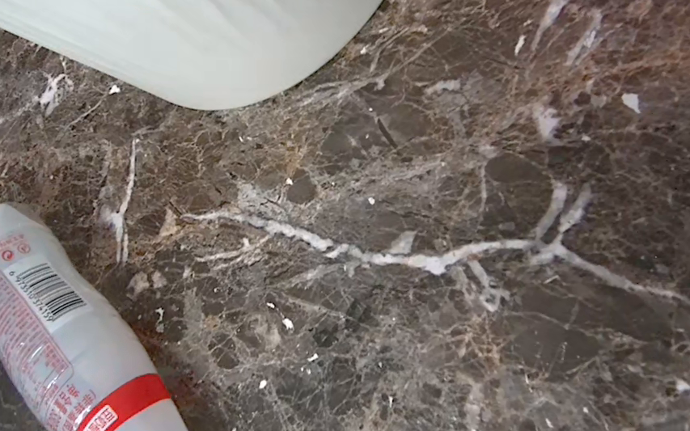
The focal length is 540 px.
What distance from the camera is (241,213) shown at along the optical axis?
0.918 feet

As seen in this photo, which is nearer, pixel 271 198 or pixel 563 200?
pixel 563 200

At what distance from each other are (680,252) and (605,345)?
1.57 inches

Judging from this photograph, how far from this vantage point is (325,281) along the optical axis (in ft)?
0.829

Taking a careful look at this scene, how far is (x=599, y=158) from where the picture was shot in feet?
0.696

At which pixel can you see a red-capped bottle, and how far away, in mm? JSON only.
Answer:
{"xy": [77, 359], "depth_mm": 241}

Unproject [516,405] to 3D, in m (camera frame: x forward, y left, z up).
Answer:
(0.210, -0.064, -0.066)

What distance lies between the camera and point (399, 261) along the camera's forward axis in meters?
0.239

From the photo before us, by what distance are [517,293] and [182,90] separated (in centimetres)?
18.0

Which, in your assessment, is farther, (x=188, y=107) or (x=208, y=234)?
(x=188, y=107)

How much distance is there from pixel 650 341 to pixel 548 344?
0.110ft

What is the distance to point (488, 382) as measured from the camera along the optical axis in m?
0.216

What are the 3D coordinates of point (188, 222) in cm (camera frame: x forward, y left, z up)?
(29.4, 8.5, -0.3)

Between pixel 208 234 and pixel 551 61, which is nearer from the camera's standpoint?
pixel 551 61

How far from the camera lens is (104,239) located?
1.046 ft

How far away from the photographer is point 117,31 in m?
0.205

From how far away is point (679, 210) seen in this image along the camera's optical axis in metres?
0.198

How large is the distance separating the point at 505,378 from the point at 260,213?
13.5 cm
